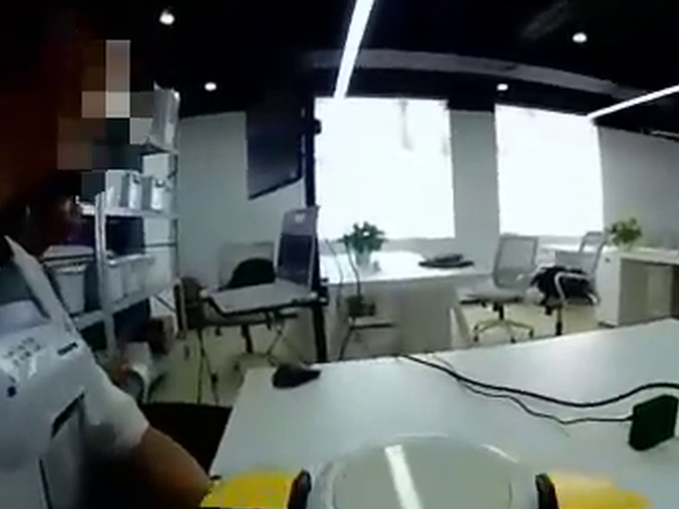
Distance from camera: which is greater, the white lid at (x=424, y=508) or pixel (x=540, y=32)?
pixel (x=540, y=32)
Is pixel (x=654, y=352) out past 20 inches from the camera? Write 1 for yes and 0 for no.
1
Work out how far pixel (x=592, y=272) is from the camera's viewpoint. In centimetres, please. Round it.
282 centimetres
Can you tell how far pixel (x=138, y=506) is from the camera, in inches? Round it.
15 inches
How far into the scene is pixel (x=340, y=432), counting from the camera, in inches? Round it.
23 inches
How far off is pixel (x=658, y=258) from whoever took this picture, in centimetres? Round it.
305 centimetres
